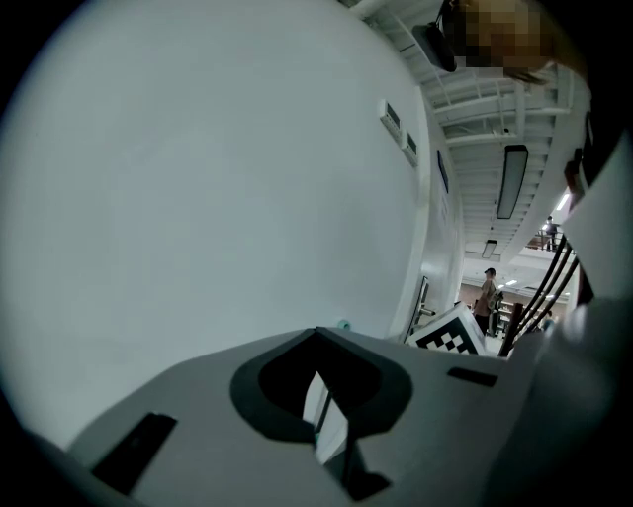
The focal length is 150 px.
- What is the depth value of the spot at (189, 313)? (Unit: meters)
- 0.115 meters
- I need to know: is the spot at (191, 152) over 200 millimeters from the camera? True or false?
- false
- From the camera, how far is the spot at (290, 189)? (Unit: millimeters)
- 167 millimeters
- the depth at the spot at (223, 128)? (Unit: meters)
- 0.113 meters
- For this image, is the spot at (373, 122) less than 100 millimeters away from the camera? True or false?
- false
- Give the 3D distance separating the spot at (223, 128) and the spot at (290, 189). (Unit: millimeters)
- 102 millimeters
